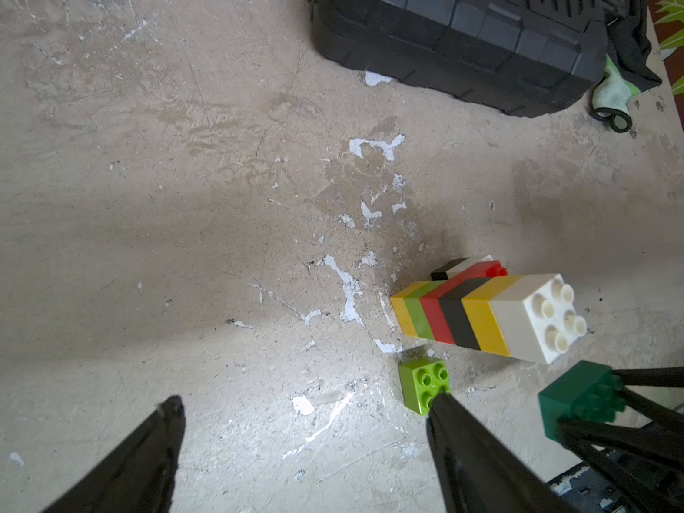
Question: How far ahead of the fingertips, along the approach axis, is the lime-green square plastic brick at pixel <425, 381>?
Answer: approx. 95 millimeters

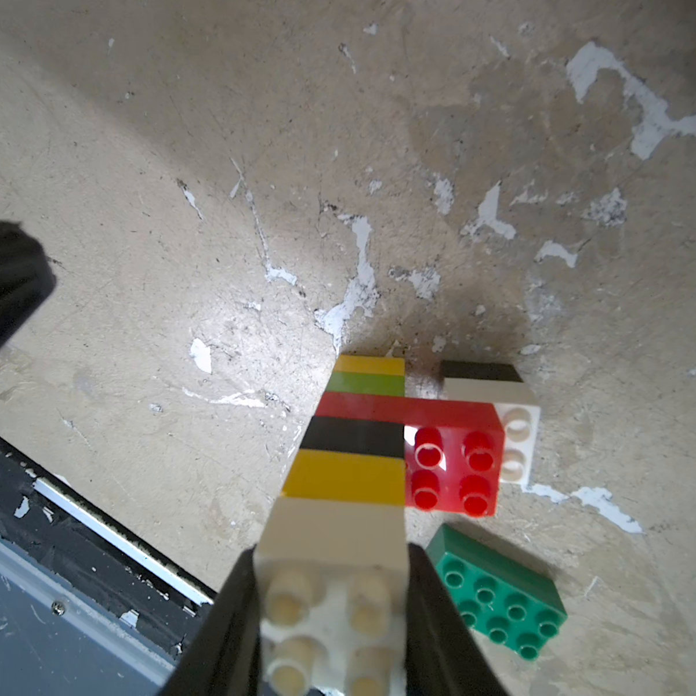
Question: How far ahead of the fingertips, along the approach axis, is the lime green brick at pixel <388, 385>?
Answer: approx. 72 millimeters

